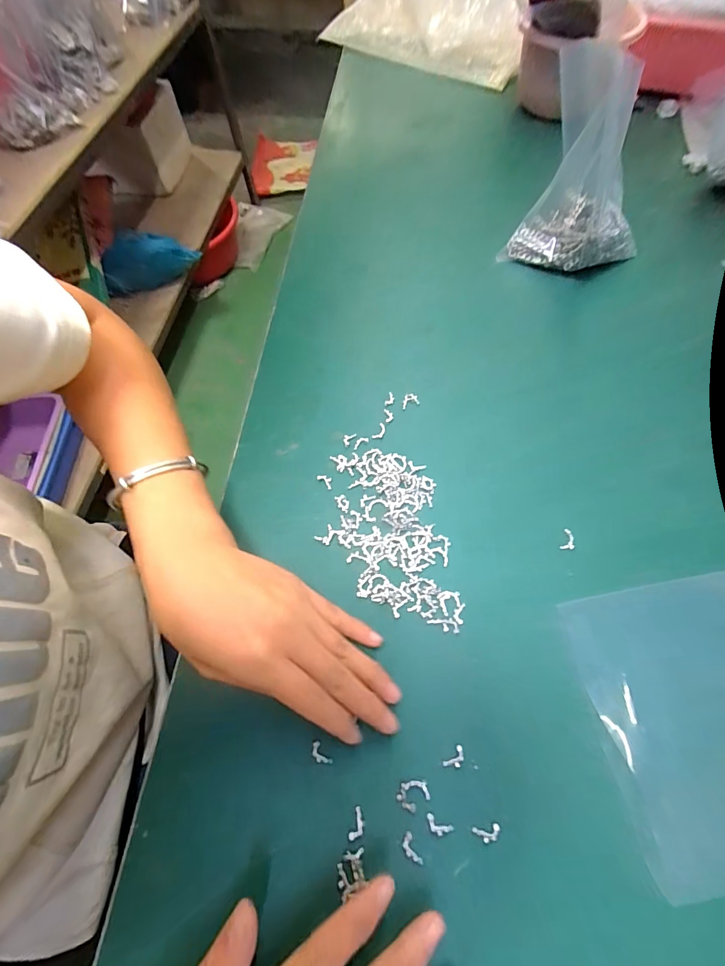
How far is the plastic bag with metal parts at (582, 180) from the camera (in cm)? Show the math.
Edge pixels: (621, 49), (556, 271)
Physical span ≈ 21.0 cm
Span in the image = sqrt((621 - 556)^2 + (271 - 49)^2) = 231 px
Focal length ≈ 390 px
Depth = focal length * physical span / span in the image = 390 * 21.0 / 231 = 35.5 cm
